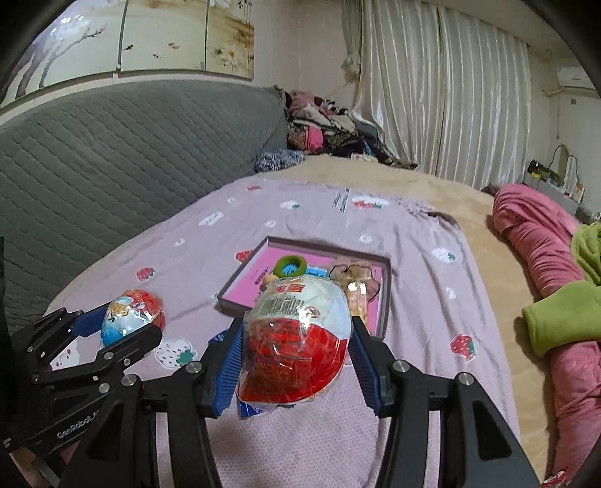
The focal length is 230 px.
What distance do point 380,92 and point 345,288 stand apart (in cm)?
249.9

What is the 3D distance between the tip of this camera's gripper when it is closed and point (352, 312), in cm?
25.9

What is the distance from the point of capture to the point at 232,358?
0.088m

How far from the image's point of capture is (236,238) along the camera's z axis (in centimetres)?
61.0

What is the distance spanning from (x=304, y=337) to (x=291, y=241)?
477 mm

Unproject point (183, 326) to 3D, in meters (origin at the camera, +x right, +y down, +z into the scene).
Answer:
(-0.207, 0.115, 0.367)

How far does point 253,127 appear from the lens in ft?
4.034

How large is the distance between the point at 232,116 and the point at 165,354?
1210 millimetres

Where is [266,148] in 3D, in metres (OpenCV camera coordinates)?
(-0.210, -0.754, 1.384)

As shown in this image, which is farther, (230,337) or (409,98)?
(409,98)

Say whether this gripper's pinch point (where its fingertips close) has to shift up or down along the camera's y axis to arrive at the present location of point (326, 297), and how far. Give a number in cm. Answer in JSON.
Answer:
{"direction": "up", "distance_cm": 2.0}

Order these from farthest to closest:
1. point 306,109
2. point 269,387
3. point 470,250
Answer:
point 306,109
point 470,250
point 269,387

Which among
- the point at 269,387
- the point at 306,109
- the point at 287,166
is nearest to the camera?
the point at 269,387

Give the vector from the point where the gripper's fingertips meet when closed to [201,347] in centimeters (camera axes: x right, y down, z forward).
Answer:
(-16.1, 10.4, 21.0)

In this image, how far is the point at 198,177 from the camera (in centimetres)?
90.8

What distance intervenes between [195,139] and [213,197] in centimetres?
32.6

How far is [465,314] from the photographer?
37.3 cm

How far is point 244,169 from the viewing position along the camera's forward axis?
3.964 ft

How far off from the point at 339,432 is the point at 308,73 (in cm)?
302.5

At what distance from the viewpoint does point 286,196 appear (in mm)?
838

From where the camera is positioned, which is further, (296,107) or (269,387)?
(296,107)

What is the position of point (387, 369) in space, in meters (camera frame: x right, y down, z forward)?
(0.033, 0.040, 0.075)

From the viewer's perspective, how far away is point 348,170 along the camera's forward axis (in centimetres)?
127.5

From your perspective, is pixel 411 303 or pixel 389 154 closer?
pixel 411 303

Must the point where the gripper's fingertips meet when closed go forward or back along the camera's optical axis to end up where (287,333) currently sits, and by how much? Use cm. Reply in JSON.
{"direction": "back", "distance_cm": 4.0}

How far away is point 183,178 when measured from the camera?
0.831m

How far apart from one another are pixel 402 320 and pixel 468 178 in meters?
2.668
